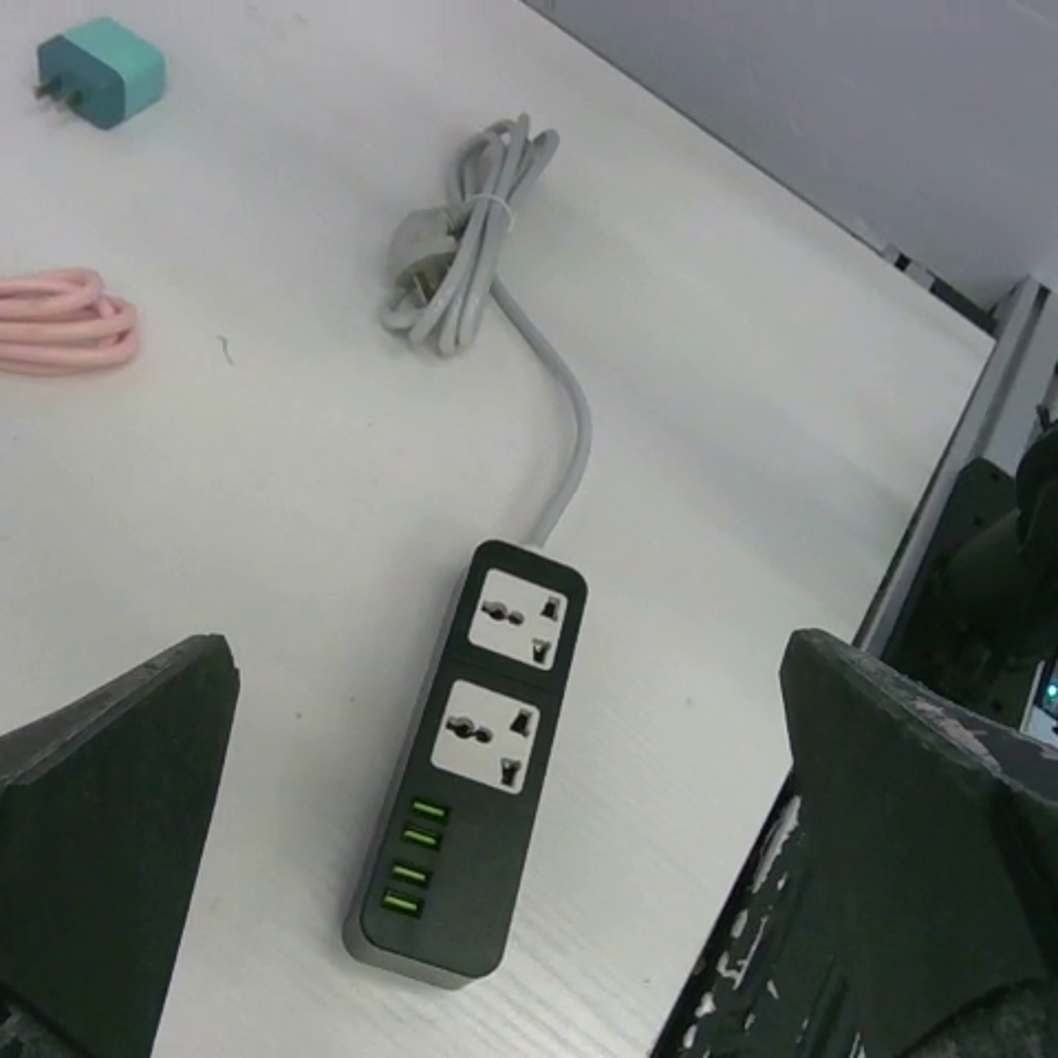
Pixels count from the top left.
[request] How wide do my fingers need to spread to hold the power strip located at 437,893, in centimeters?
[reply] 4.9 cm
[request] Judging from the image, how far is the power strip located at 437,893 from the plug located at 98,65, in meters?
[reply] 0.405 m
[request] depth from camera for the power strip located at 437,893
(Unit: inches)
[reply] 12.0 in
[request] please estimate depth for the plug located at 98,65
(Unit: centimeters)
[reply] 44.7 cm
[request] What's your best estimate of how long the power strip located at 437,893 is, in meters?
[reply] 0.159 m
